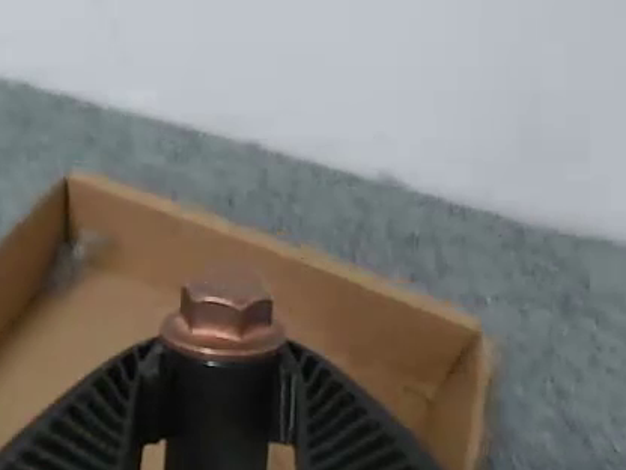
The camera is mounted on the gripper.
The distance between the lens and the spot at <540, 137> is 0.33 m.
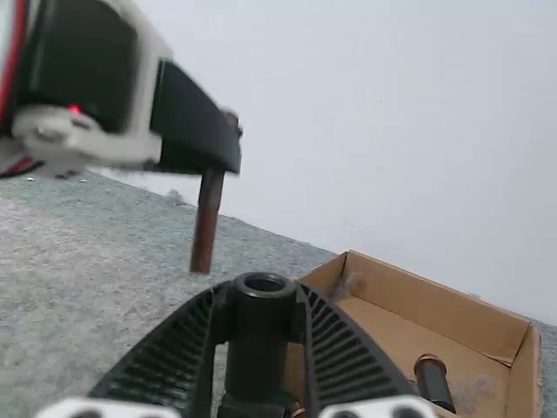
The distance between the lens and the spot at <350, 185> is 0.47 m.
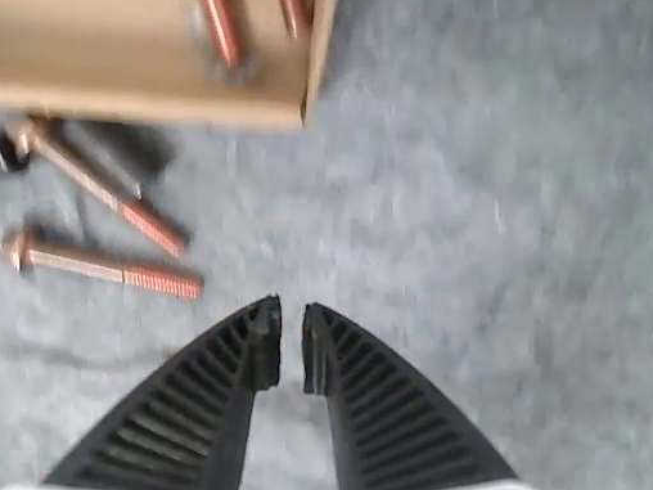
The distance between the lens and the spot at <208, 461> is 0.09 m.
